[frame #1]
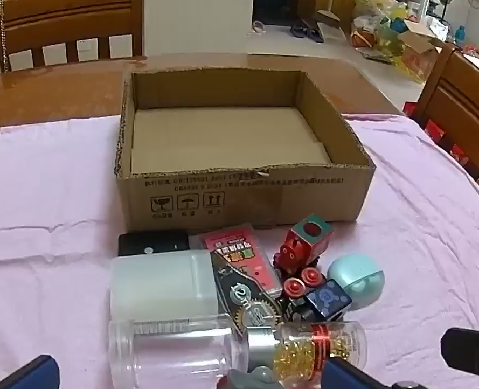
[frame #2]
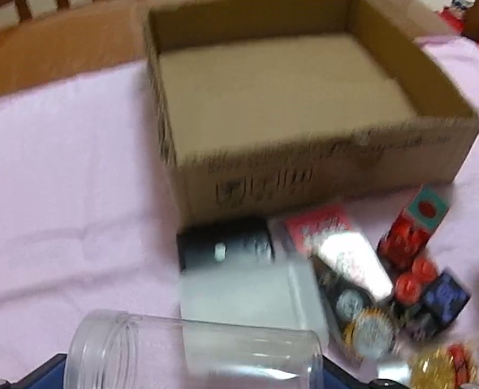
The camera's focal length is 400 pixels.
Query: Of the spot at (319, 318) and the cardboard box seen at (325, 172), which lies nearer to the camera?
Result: spot at (319, 318)
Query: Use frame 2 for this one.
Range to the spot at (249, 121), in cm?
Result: 36.3
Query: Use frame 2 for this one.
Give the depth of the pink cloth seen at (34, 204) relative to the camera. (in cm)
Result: 32.5
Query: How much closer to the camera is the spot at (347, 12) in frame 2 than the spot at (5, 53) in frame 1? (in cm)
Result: 37.9
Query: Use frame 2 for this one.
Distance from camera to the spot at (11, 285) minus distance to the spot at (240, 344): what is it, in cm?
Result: 14.8
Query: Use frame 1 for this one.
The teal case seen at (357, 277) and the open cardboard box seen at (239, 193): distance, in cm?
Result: 13.6
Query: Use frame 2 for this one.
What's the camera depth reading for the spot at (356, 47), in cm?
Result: 45.7
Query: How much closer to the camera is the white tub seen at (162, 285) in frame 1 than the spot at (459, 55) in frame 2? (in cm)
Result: 18.1
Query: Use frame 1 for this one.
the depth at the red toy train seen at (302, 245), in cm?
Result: 35.3
